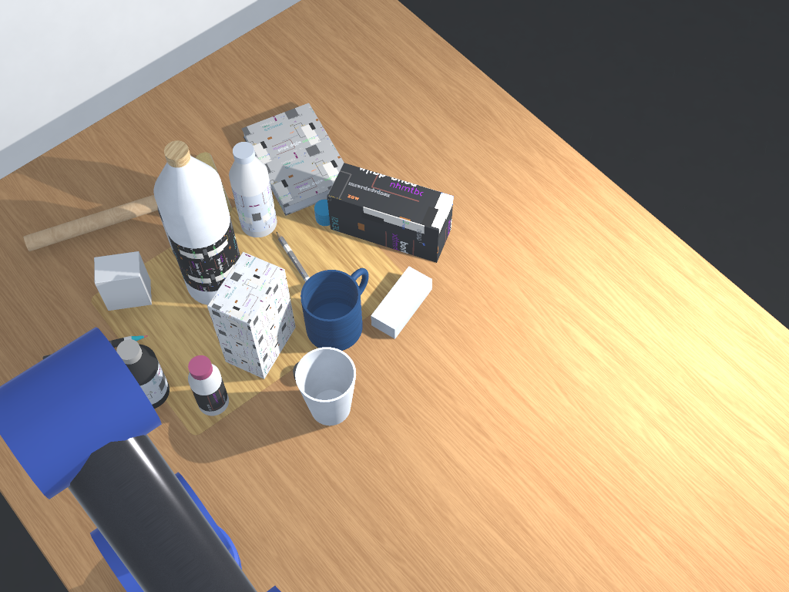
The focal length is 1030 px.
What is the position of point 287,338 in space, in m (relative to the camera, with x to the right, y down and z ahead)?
(-0.154, 0.060, 1.488)

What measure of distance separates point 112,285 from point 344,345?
0.34m

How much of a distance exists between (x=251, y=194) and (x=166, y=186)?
0.647 ft

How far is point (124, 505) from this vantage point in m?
0.92

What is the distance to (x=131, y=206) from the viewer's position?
1.58m

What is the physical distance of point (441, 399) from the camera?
1445 millimetres

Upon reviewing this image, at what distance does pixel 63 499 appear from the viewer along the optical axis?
137.6cm

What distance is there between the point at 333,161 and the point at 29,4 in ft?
1.69

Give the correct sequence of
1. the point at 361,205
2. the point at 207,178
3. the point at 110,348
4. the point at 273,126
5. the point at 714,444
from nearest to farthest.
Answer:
the point at 110,348
the point at 207,178
the point at 714,444
the point at 361,205
the point at 273,126

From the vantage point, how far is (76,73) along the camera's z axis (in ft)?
5.66

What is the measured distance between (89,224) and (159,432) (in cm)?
35.8

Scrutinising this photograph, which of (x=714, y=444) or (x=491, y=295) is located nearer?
(x=714, y=444)

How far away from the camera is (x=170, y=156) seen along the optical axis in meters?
1.27

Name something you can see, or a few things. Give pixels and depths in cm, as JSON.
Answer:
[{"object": "cap", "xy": [322, 213], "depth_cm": 157.1}]

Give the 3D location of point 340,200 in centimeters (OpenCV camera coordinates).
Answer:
(-7.8, -14.0, 150.9)

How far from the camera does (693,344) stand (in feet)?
4.87

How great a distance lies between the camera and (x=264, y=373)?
145.3 cm

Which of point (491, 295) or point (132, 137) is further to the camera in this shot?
point (132, 137)
